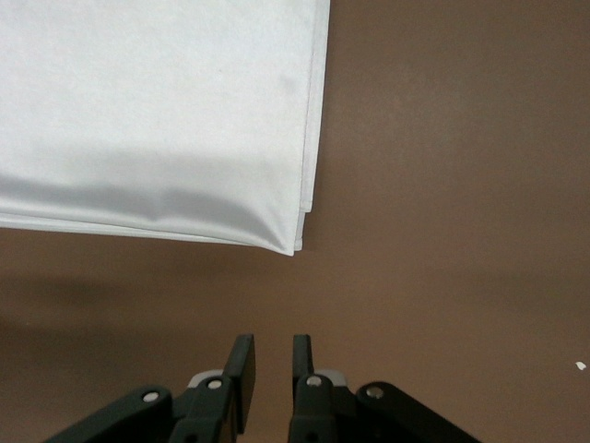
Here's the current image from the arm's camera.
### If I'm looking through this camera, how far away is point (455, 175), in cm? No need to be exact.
33 cm, roughly.

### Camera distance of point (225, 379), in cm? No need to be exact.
The depth is 12 cm.

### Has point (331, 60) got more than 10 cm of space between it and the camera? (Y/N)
Y

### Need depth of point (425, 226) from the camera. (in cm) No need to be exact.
That's 34 cm.

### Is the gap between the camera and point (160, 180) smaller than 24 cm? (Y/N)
N

